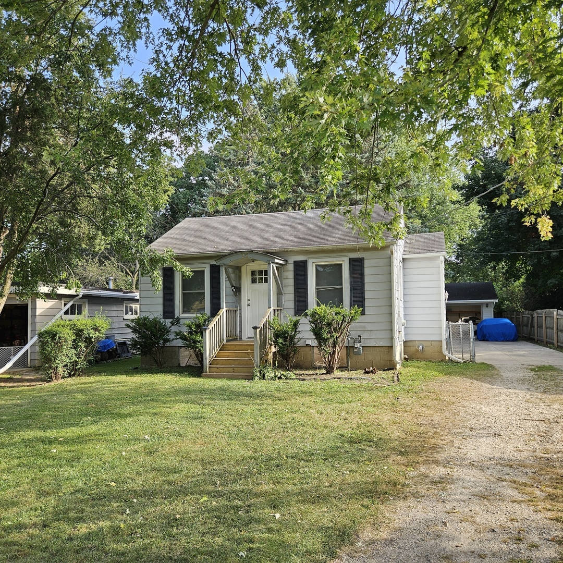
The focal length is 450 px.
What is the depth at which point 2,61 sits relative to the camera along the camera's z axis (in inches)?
311

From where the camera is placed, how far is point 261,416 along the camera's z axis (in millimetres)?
6992

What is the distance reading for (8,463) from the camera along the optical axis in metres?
5.02

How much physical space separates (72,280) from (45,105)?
12.2ft

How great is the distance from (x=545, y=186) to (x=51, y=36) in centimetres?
758

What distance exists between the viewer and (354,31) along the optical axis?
4664mm

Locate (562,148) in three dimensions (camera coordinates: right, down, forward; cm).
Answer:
(359, -170, 577)

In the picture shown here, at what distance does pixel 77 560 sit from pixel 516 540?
302 cm

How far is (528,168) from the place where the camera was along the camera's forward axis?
5.85m

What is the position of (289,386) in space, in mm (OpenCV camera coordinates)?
(176, 2271, 9812)

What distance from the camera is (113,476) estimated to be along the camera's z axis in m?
4.51

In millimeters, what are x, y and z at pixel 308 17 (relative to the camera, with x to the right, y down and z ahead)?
(329, -3166, 5426)

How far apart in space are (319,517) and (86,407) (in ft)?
19.0

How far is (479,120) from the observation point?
250 inches

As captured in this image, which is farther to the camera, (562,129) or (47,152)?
(47,152)

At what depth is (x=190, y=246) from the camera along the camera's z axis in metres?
13.9

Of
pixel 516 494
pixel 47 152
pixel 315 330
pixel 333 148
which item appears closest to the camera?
pixel 516 494

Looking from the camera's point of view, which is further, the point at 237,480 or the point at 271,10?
the point at 271,10

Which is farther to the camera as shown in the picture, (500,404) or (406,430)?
(500,404)

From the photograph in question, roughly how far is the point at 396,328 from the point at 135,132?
841 cm

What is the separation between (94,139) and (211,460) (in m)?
4.88

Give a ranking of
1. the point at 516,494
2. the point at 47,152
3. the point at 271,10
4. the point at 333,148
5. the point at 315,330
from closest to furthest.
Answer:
the point at 516,494, the point at 333,148, the point at 271,10, the point at 47,152, the point at 315,330

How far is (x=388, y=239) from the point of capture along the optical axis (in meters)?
11.8
